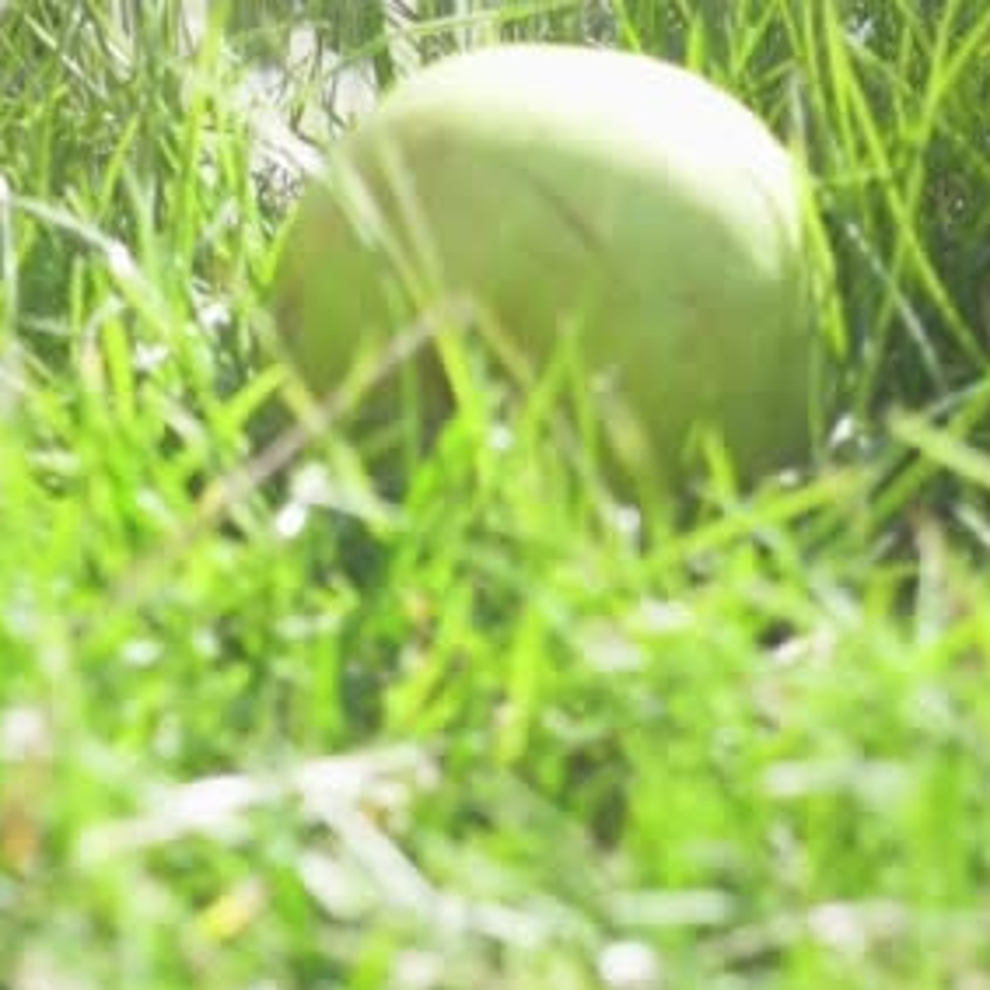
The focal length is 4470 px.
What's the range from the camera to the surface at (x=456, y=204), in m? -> Depth: 0.622 meters.
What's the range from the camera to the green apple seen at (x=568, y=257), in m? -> Depth: 0.617 meters.
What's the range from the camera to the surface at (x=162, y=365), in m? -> Depth: 0.652 meters.
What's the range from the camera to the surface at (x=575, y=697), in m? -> Depth: 0.556 meters.
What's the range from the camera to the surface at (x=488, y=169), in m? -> Depth: 0.622 meters.
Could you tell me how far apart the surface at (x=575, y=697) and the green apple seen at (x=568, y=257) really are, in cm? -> Around 8.5 centimeters.
